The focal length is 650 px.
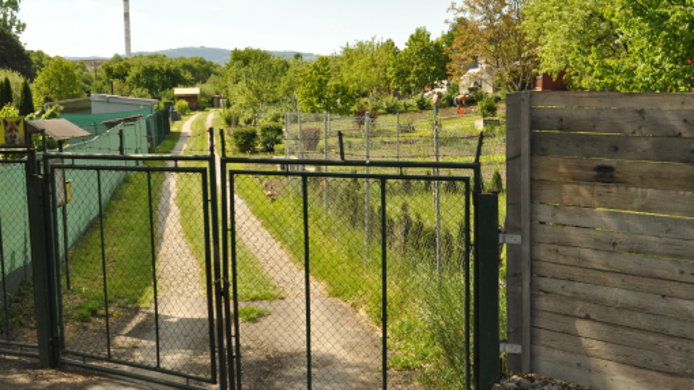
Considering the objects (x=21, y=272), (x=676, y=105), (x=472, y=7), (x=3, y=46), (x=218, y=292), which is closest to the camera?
(x=676, y=105)

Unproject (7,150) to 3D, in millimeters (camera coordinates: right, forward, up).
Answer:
(-3626, 6802, 479)

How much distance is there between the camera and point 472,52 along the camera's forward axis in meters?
54.3

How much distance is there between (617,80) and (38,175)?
2057cm

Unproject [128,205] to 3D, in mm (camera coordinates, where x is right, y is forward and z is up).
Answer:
(-5764, 16918, -288)

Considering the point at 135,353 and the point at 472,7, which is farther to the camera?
the point at 472,7

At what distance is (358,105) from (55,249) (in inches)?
1708

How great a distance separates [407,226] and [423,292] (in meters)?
4.20

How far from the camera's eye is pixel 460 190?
1440cm

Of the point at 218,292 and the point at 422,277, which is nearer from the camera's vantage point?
the point at 218,292

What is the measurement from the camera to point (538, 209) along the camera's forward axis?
4860 mm

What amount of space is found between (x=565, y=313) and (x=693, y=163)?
4.52 ft

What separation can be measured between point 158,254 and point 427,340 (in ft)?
21.7

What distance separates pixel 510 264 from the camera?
16.4 ft

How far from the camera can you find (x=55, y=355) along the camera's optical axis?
6646 mm

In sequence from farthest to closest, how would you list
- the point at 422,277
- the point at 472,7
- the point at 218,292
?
the point at 472,7 > the point at 422,277 > the point at 218,292

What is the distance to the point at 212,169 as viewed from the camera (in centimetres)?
538

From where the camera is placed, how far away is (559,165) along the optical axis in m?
4.75

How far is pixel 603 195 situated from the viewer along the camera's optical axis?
15.1 feet

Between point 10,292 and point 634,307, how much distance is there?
7.68m

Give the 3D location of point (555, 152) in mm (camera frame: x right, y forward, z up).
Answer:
(1524, 4762, 309)

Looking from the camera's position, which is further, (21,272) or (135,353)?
(21,272)

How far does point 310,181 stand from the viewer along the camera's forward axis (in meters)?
16.4
